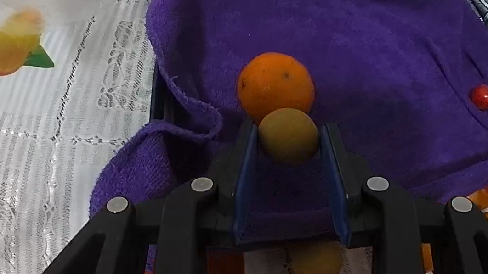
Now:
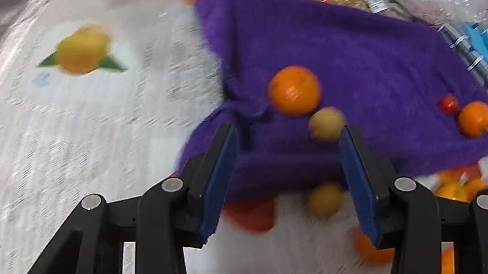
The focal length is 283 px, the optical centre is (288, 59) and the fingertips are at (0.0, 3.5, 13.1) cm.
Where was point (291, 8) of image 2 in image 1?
out of view
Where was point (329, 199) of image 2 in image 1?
[325, 267]
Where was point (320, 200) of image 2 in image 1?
[311, 268]
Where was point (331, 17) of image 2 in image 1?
out of view
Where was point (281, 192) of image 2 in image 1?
[248, 251]
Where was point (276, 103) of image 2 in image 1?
[246, 109]
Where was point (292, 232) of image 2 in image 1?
out of view
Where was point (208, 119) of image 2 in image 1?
[127, 149]
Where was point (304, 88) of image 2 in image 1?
[288, 84]
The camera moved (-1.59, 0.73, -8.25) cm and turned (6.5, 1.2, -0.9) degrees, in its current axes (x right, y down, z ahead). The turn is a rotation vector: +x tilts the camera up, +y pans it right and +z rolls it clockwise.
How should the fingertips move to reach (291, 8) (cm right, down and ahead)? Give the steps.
Same point in image 1: out of view, so can't triangulate
Depth by eye ≈ 32.2 cm
Right of the camera = (x - centre x) × depth / focal length = (291 - 288) × 32.2 / 283 = 0.3 cm
Down from the camera = (y - centre y) × depth / focal length = (8 - 59) × 32.2 / 283 = -5.8 cm
Offset = (right, down, depth) - fingertips = (0.3, -5.8, 32.2) - (0.0, 3.5, 13.1) = (0.3, -9.3, 19.1) cm
Between the fingers? no
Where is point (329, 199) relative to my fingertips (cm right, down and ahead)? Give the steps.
Same point in image 1: (325, 267)
Lens distortion: too large to triangulate
Depth by eye ≈ 17.0 cm
Right of the camera ≈ 2.8 cm
Down from the camera ≈ 9.3 cm
Offset = (right, down, depth) - fingertips = (2.8, 9.3, 17.0) - (0.0, 3.5, 13.1) = (2.8, 5.8, 3.9) cm
Between the fingers? no
